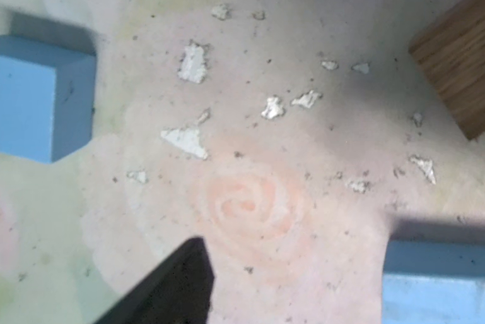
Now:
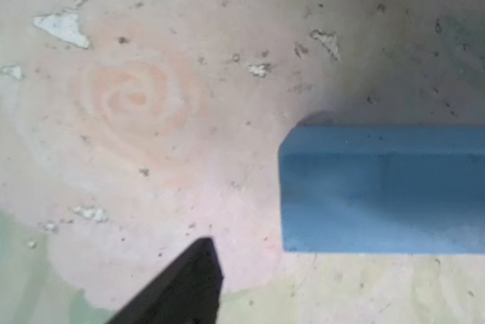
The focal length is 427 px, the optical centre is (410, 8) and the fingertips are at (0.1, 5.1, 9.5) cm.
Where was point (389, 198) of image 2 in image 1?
[483, 321]
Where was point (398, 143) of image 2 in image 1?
out of view
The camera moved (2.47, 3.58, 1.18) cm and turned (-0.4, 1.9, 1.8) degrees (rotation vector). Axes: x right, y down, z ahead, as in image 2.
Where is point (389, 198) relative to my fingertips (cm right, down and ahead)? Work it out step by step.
Match in image 1: (483, 321)
Lens distortion: small, but non-square pixels can throw off triangulation
Depth by eye: about 11.3 cm
Right of the camera: about -0.6 cm
Down from the camera: about 4.7 cm
Offset = (right, down, depth) - fingertips = (-0.6, 4.7, 11.3) - (0.1, 5.1, 9.5) = (-0.7, -0.4, 1.8) cm
Is that point where the fingertips would close? no
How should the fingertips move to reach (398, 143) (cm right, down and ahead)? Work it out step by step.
Match in image 1: out of view, so can't triangulate
Depth by eye: about 11.4 cm
Right of the camera: about -0.3 cm
Down from the camera: about 3.4 cm
Offset = (right, down, depth) - fingertips = (-0.3, 3.4, 11.4) - (0.1, 5.1, 9.5) = (-0.4, -1.7, 1.9) cm
Is that point where the fingertips would close? no
